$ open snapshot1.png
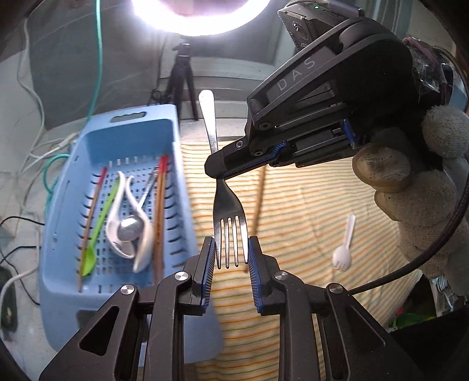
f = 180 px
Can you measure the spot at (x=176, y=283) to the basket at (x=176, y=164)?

Around 0.159 meters

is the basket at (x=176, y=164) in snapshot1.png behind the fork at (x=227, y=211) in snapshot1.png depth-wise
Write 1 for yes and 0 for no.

1

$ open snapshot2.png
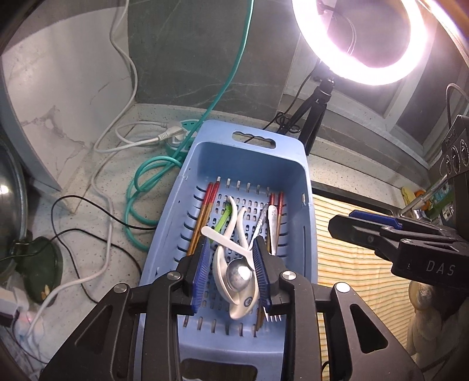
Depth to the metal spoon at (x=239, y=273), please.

Around 0.200 meters

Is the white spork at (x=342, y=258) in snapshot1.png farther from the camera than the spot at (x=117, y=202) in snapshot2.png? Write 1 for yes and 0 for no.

0

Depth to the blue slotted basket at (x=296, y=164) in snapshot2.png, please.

Around 0.270 meters

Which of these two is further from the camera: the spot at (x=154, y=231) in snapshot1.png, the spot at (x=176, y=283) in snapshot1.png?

The spot at (x=154, y=231) in snapshot1.png

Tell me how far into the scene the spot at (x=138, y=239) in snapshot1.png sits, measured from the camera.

Around 0.189 meters

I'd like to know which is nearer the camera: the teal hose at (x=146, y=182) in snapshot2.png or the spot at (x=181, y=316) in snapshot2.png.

The spot at (x=181, y=316) in snapshot2.png

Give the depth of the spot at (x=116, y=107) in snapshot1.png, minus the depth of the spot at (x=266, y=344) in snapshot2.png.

0.192 meters

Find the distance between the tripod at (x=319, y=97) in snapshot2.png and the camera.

Around 0.256 meters

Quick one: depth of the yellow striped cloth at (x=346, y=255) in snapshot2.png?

Around 0.238 meters

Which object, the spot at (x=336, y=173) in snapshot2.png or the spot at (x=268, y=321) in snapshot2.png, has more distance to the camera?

The spot at (x=336, y=173) in snapshot2.png

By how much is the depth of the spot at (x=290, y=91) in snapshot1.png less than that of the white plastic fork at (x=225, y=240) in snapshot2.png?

0.176 meters

